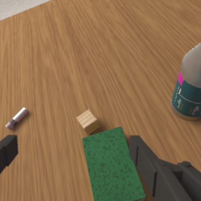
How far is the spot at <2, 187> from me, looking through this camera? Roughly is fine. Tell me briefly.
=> Measured from the camera, the spot at <2, 187> is 28 centimeters away.
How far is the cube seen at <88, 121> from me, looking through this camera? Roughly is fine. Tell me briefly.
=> Measured from the camera, the cube seen at <88, 121> is 28 centimeters away.
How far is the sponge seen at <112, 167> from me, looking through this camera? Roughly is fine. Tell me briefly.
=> Measured from the camera, the sponge seen at <112, 167> is 24 centimeters away.
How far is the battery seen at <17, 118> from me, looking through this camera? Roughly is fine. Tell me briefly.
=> Measured from the camera, the battery seen at <17, 118> is 33 centimeters away.
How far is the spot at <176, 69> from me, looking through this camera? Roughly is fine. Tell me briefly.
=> Measured from the camera, the spot at <176, 69> is 34 centimeters away.
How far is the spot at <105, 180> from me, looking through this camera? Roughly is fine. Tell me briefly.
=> Measured from the camera, the spot at <105, 180> is 23 centimeters away.
